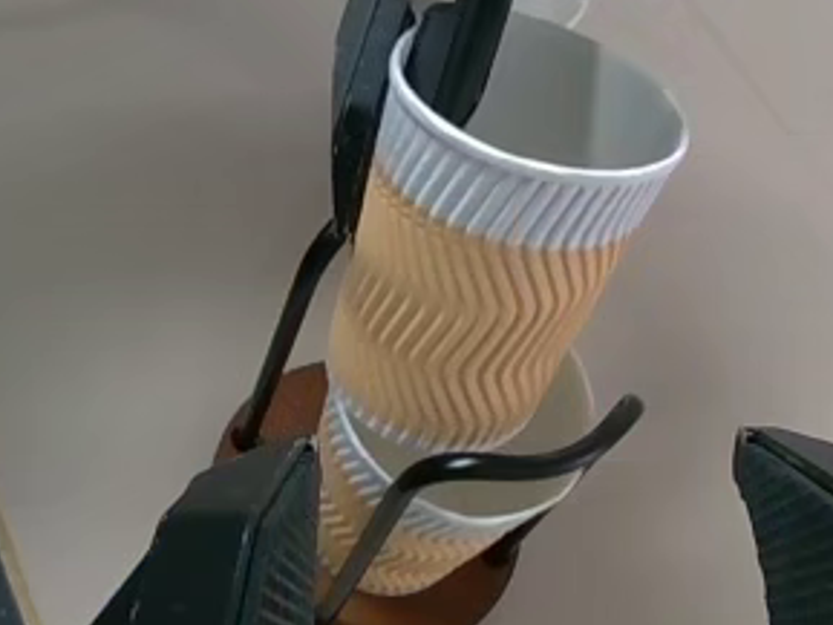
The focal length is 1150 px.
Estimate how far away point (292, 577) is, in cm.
8.5
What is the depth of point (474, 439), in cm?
27.6
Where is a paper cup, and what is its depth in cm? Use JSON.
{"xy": [494, 231], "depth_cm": 23.3}
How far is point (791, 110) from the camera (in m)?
0.539
